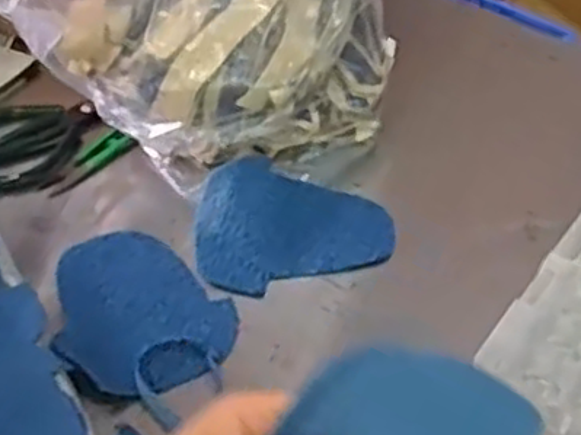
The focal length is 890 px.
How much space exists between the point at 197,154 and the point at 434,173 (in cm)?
25.1

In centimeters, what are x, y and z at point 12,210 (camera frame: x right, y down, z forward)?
(-23.4, -0.6, 77.3)

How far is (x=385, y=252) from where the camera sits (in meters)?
0.71

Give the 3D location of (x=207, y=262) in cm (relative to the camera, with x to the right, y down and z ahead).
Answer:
(-6.5, 3.5, 70.6)

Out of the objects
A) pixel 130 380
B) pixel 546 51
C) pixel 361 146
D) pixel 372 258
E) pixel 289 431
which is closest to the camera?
pixel 289 431

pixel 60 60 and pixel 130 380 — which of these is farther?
pixel 60 60

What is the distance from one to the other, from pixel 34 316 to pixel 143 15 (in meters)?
0.26

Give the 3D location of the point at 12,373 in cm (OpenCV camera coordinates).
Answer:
(-17.3, 9.7, 57.4)

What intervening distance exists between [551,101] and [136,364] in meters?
0.51

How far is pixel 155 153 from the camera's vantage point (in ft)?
2.63

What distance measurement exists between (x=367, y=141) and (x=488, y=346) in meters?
0.27

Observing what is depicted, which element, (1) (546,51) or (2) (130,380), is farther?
(1) (546,51)

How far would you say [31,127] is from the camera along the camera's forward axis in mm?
830

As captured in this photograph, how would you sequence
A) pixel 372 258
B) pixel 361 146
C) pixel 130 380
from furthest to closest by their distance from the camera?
pixel 361 146
pixel 372 258
pixel 130 380

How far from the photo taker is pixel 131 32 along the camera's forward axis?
730mm

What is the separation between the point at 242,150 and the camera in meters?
0.77

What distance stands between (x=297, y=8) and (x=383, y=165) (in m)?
0.20

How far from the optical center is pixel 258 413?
0.34 m

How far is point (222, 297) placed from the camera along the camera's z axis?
26.93 inches

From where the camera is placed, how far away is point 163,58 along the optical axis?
2.367 ft

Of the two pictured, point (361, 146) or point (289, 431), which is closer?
point (289, 431)

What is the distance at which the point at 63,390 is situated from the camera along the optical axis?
1.920 feet

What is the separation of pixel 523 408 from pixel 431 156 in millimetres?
602
